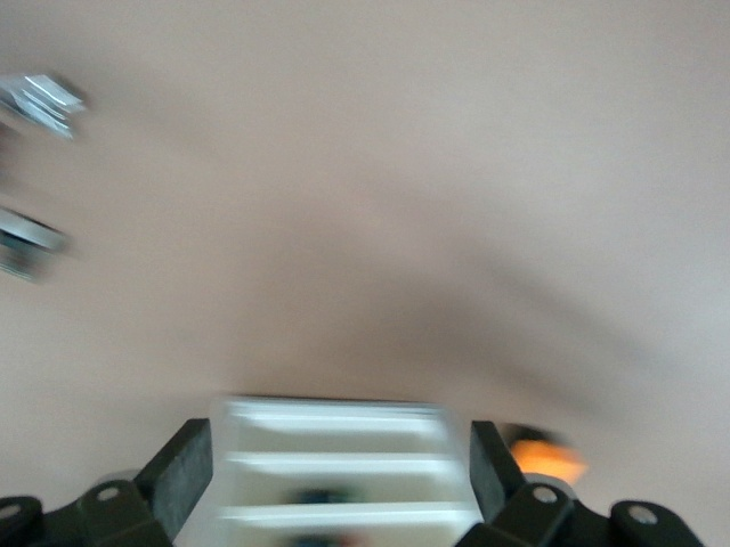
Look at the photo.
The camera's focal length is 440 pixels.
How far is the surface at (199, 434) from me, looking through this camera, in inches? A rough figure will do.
Roughly 5 inches from the viewpoint.
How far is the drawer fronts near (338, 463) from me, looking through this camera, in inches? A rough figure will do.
Roughly 20 inches from the viewpoint.
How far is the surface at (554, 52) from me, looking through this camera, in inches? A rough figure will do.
Roughly 16 inches from the viewpoint.
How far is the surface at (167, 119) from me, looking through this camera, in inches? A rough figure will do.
Roughly 16 inches from the viewpoint.
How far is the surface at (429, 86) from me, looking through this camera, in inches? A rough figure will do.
Roughly 16 inches from the viewpoint.
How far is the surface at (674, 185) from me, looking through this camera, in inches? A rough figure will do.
Roughly 20 inches from the viewpoint.
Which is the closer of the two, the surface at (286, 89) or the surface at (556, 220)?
the surface at (286, 89)
